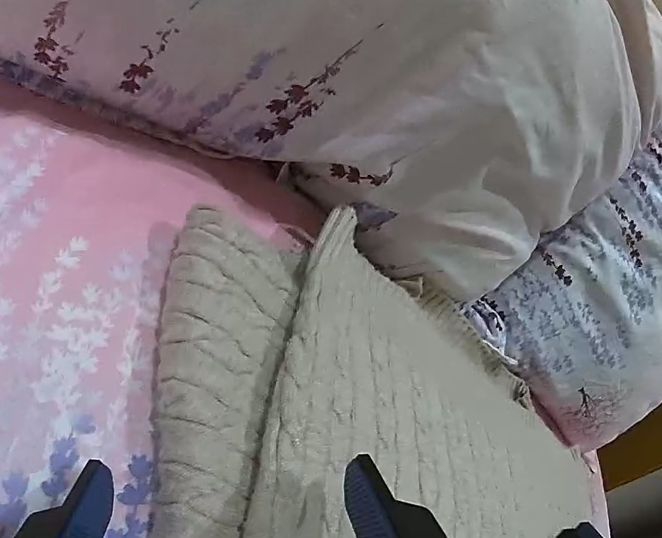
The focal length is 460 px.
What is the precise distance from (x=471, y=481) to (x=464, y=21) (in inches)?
8.19

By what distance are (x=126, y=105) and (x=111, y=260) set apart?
0.077 metres

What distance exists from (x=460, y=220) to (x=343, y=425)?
0.142m

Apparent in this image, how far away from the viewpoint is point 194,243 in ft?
0.522

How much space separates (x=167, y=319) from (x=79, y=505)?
0.072 meters

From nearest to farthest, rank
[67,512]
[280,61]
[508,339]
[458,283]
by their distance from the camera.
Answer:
[67,512], [280,61], [458,283], [508,339]

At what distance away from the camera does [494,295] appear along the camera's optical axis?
0.366 meters

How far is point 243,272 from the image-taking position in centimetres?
16.5

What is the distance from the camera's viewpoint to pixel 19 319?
11.1 cm

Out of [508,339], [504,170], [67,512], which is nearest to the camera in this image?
[67,512]

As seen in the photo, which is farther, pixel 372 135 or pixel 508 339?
pixel 508 339

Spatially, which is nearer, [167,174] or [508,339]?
[167,174]

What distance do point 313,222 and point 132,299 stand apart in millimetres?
127

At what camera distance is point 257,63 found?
167mm

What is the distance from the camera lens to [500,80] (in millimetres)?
182

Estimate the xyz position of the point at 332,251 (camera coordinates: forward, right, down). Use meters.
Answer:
(0.202, 0.001, -0.008)

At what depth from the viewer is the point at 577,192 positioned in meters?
0.281

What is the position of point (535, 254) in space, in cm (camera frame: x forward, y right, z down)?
(36.0, 17.3, -1.8)

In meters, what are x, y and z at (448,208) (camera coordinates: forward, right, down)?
(0.238, 0.063, -0.033)

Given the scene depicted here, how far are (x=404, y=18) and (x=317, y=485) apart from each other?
170 millimetres

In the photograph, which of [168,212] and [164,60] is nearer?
[164,60]

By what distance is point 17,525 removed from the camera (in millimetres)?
80

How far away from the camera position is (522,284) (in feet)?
1.179
